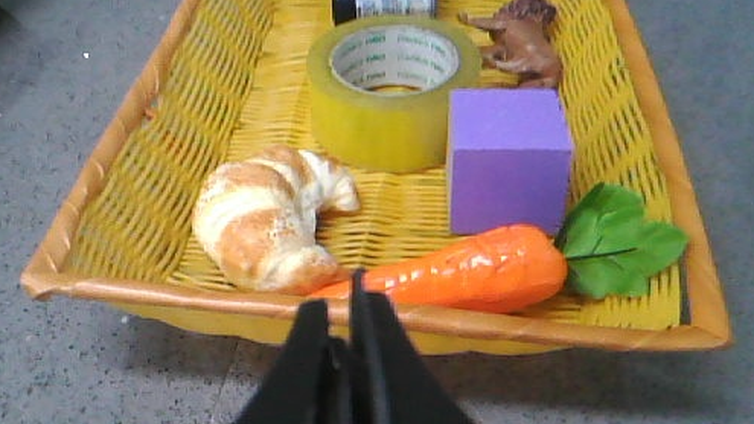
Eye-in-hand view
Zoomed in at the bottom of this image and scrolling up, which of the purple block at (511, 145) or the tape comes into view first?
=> the purple block
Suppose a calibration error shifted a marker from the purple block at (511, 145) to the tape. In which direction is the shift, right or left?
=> left
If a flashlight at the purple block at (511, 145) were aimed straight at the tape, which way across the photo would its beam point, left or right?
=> left
